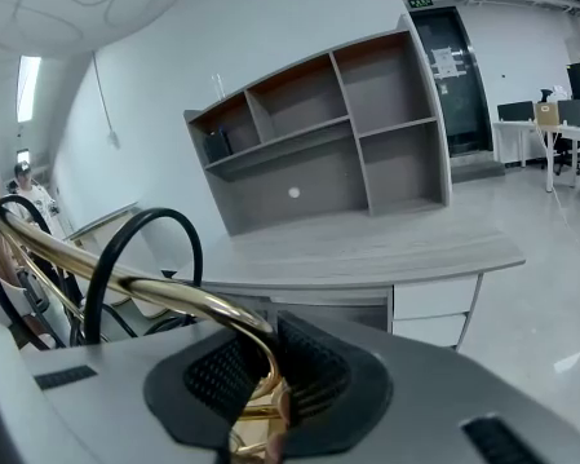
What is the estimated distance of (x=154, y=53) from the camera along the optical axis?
67.8 cm

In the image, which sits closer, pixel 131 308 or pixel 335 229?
pixel 335 229

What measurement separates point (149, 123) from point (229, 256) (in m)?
1.011

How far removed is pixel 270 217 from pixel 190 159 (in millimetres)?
551

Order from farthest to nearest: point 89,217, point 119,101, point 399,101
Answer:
point 89,217
point 119,101
point 399,101

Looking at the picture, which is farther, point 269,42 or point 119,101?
point 119,101

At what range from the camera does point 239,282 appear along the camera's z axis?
510 mm

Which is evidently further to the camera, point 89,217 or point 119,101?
point 89,217

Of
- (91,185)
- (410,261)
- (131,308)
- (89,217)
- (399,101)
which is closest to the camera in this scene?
(410,261)

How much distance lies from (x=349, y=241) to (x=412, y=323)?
274mm

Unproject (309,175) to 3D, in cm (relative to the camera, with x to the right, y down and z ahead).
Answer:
(8.0, -22.8, 76.3)

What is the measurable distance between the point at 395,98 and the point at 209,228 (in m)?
1.102

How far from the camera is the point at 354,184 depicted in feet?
2.363

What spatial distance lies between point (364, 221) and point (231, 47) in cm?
87.9

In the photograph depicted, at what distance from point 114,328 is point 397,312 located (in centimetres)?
176.7

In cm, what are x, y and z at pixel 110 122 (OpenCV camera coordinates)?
(-139.1, -84.3, 101.4)

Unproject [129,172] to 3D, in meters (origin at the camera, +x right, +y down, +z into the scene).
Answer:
(-1.221, -0.441, 1.164)

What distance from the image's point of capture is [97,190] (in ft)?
4.816

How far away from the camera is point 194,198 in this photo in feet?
3.427

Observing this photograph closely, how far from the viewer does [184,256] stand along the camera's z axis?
1.348m

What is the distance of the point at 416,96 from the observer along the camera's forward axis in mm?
499

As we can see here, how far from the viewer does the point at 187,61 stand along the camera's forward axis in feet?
2.180

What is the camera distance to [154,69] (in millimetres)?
725
